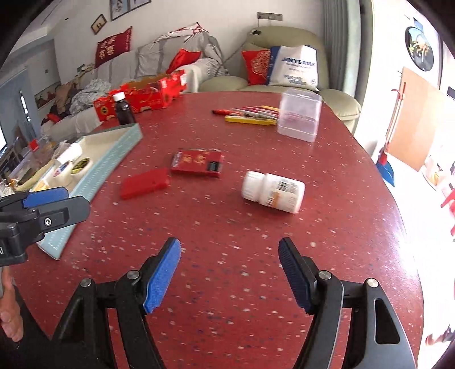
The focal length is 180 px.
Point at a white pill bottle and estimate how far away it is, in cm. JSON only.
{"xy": [278, 192], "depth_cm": 15.7}
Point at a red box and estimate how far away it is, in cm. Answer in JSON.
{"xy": [202, 162], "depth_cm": 21.8}
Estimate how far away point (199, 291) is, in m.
0.125
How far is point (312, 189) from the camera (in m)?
0.197
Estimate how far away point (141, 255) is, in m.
0.147
